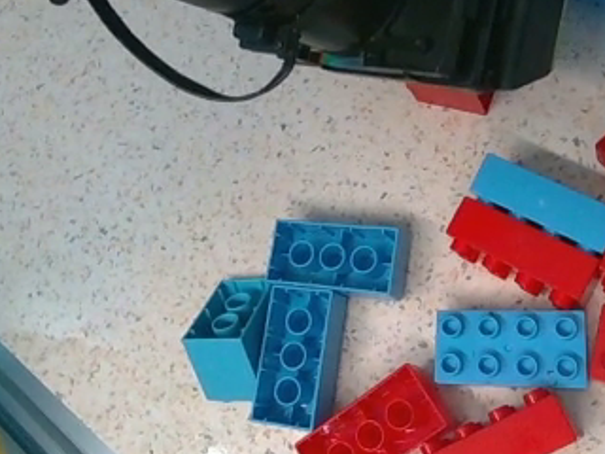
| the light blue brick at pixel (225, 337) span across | 36 mm |
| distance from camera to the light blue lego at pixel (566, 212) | 310 mm |
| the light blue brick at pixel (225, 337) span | 60 mm |
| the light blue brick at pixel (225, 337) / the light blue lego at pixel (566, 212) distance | 162 mm |
